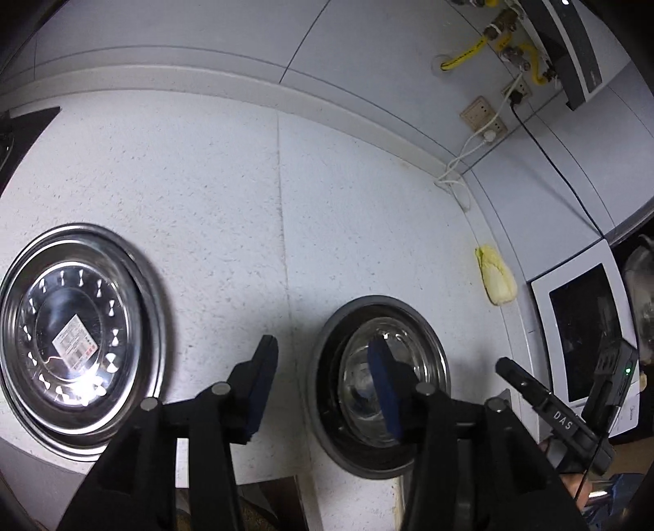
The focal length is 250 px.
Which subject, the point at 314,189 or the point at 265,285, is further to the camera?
the point at 314,189

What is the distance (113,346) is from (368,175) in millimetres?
472

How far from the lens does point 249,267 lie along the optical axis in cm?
26.4

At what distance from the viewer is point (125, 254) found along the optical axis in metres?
0.193

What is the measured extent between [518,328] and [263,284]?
613 mm

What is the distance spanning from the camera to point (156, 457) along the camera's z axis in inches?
1.79

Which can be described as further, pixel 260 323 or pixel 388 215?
pixel 388 215

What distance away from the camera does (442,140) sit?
0.522m

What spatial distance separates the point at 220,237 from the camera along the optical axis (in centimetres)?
26.0

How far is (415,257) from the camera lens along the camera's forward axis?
1.363ft

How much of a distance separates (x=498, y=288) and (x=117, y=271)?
0.666m

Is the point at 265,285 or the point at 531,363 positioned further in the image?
the point at 531,363

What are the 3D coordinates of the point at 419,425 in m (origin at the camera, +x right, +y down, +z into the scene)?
(0.031, 0.049, 0.066)

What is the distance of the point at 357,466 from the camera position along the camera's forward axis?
176 millimetres

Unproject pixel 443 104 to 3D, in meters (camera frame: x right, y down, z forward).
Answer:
(0.265, -0.376, 0.418)

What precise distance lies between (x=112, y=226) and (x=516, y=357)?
2.664ft

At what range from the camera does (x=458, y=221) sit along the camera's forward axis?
58.3 centimetres

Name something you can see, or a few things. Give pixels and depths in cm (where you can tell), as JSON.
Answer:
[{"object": "larger steel bowl", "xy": [327, 360], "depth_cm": 21.8}, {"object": "white microwave", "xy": [581, 331]}, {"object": "yellow-white cabbage", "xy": [497, 278], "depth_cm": 48.2}, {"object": "small steel bowl", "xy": [413, 355], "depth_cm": 27.0}]
